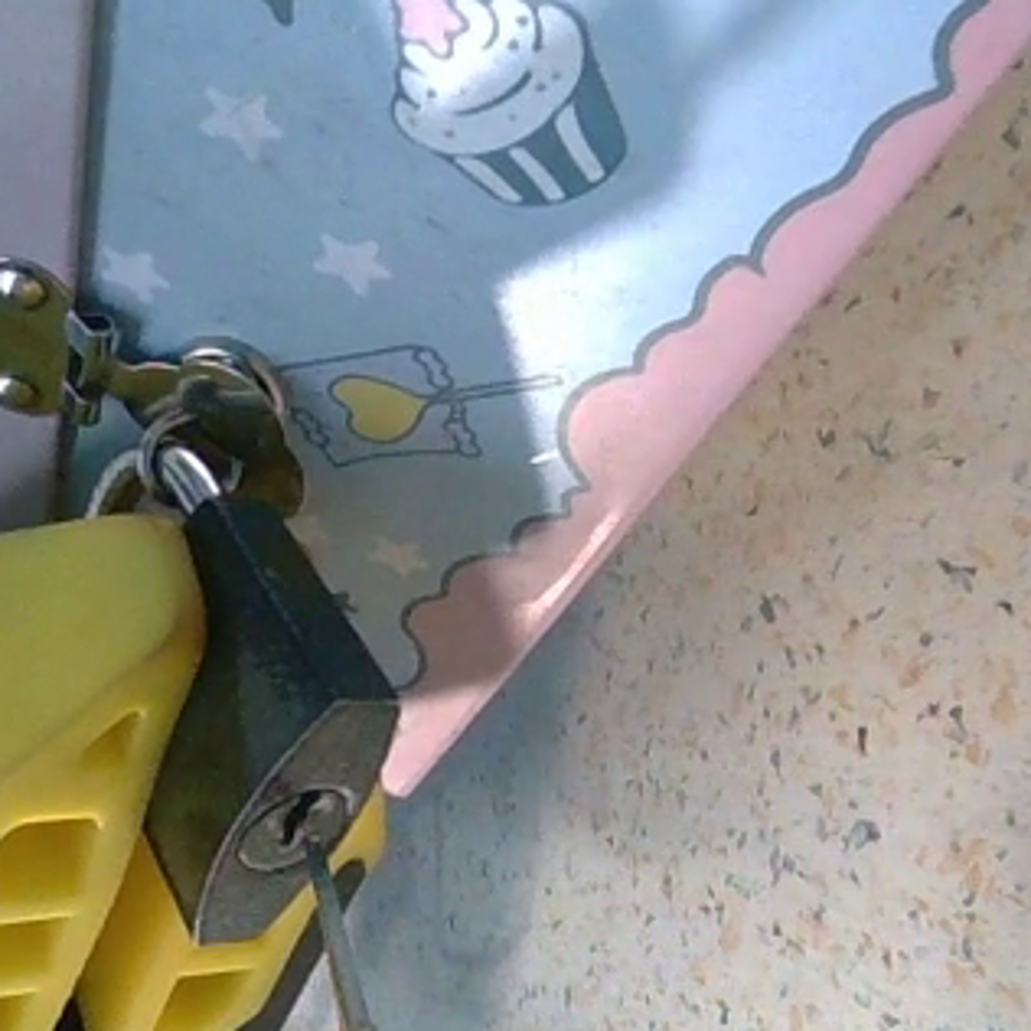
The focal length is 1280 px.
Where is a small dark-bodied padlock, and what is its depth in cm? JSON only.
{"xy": [275, 758], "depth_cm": 10.7}
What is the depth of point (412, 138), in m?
0.10
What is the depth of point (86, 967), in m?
0.14
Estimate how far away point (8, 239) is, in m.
0.11
